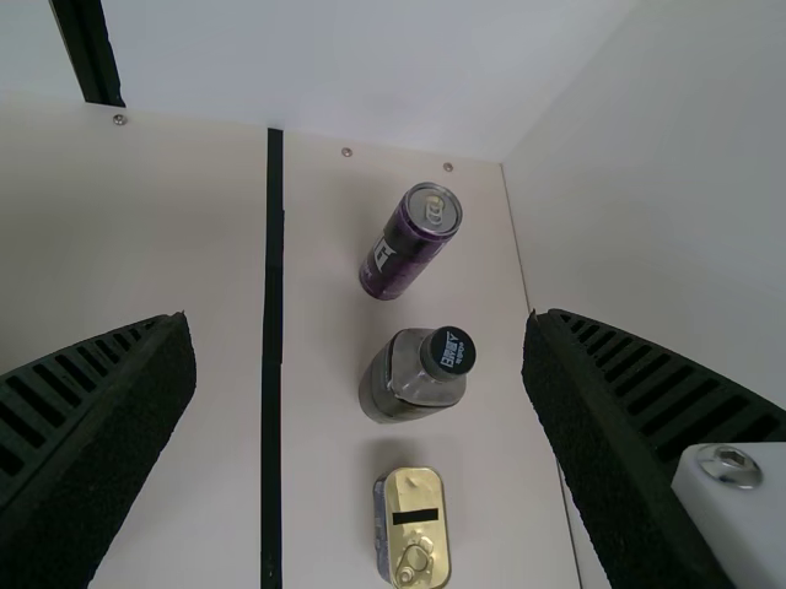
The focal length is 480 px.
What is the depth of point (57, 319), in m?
0.432
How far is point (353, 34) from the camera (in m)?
0.479
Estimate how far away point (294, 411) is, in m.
0.468
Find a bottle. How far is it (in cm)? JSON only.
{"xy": [415, 377], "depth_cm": 37.8}
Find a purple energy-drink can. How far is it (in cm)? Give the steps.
Location: (424, 221)
Endpoints: (385, 226), (433, 258)
Apparent size = sqrt((433 - 385)^2 + (258 - 226)^2) = 58 px
Real size: about 5.3 cm
Depth = focal length * real size / apparent size = 480 * 5.3 / 58 = 43.9 cm
